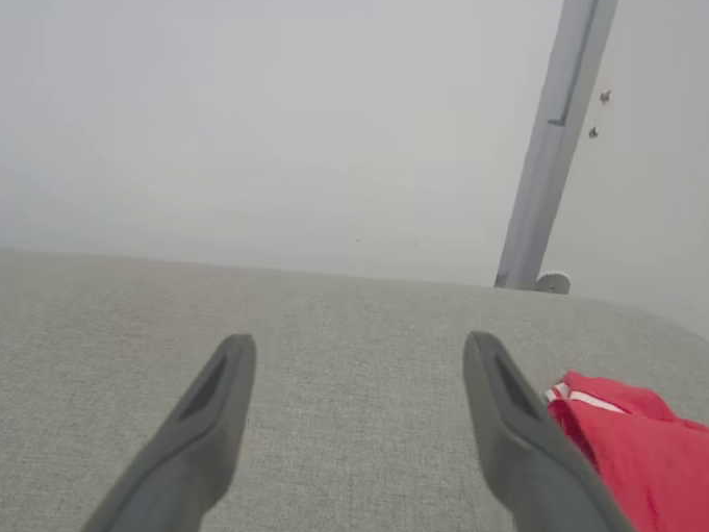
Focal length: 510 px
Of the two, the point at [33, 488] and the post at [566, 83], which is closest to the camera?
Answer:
The point at [33, 488] is closest.
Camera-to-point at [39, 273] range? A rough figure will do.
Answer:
The depth is 398 millimetres.
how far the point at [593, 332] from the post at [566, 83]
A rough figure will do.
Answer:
My estimate is 297 millimetres.
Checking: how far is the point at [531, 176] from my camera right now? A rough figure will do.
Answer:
It's about 591 millimetres away.
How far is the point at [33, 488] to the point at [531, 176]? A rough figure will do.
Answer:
roughly 544 millimetres
